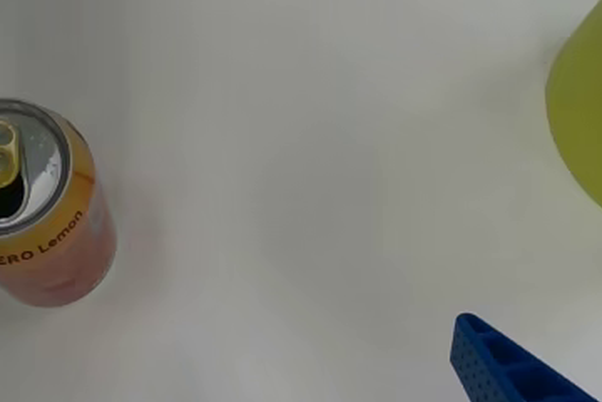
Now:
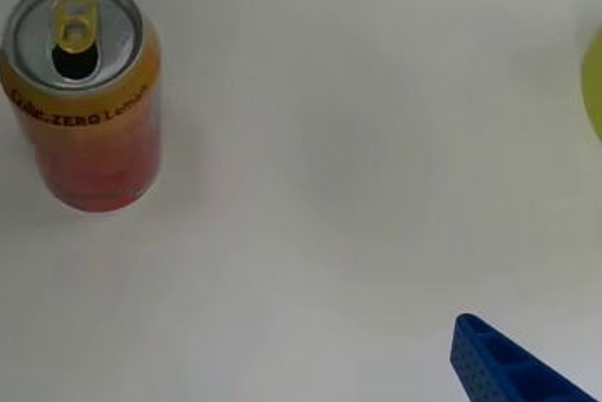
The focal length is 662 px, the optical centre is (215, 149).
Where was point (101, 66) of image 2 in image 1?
[29, 197]
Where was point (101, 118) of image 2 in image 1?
[34, 253]
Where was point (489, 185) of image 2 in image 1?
[459, 226]
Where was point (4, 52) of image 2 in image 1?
out of view
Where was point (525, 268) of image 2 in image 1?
[502, 312]
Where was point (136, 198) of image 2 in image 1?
[95, 286]
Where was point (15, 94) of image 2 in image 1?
out of view
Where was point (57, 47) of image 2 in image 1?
out of view
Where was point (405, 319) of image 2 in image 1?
[382, 381]
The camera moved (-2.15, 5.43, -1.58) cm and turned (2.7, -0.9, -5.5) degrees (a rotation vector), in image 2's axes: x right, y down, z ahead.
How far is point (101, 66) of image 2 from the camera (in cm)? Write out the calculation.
Match in image 1: (29, 197)
Lens distortion: small
With the camera's turn undone = (29, 197) rotated by (-2.7, 0.9, 5.5) degrees = (34, 211)
Parallax in y = 211 - 66 = 145 px
Pixels from centre = 211 - 149 = 62 px
Depth = (focal length * move down - pixels from centre * move ahead) / parallax = (662 * 5.43 - 62 * (-1.58)) / 145 = (3594.66 - (-97.96)) / 145 = 3692.62 / 145 = 25.5 cm
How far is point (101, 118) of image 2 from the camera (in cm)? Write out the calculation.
Match in image 1: (34, 253)
Lens distortion: small
With the camera's turn undone = (34, 253) rotated by (-2.7, 0.9, 5.5) degrees = (33, 267)
Parallax in y = 267 - 118 = 149 px
Pixels from centre = 267 - 149 = 118 px
Depth = (focal length * move down - pixels from centre * move ahead) / parallax = (662 * 5.43 - 118 * (-1.58)) / 149 = (3594.66 - (-186.44)) / 149 = 3781.1 / 149 = 25.4 cm
